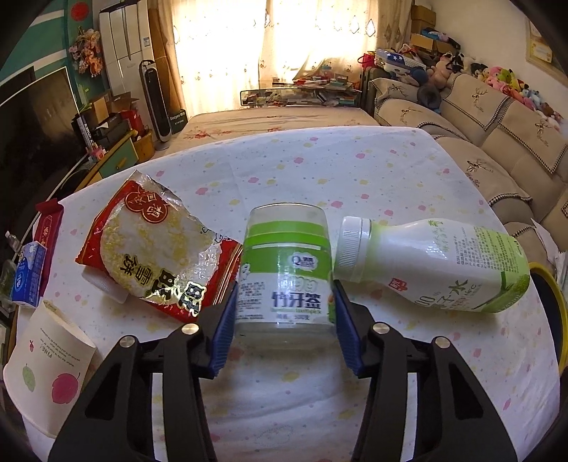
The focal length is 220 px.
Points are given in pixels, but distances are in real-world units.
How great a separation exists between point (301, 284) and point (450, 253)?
0.084 meters

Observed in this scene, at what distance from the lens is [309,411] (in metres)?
0.088

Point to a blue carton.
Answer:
(28, 274)

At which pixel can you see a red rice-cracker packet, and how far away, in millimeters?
(156, 242), 121 millimeters

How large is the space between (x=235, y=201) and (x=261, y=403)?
153mm

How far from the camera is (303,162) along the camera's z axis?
205mm

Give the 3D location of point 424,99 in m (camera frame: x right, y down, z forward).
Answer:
(1.260, -1.185, 1.341)

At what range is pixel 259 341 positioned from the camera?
3.83 inches

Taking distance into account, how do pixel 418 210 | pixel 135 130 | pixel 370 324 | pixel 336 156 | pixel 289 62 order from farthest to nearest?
pixel 289 62 → pixel 135 130 → pixel 336 156 → pixel 418 210 → pixel 370 324

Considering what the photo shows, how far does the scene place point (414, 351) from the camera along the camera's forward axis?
0.064 m

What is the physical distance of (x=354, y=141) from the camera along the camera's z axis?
0.740ft

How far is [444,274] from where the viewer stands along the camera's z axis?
9.1 centimetres

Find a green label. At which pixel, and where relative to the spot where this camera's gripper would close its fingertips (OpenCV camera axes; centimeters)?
(286, 274), offset (0.2, -1.8, -3.8)

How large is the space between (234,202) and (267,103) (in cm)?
223.7

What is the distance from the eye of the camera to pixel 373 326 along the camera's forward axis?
7.4cm

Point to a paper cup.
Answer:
(46, 363)

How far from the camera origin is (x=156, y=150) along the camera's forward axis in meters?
1.808

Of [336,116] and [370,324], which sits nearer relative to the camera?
[370,324]

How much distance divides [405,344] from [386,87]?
206.1cm

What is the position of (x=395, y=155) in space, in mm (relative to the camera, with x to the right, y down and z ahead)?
(132, -91, 218)

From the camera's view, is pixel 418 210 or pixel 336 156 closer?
pixel 418 210
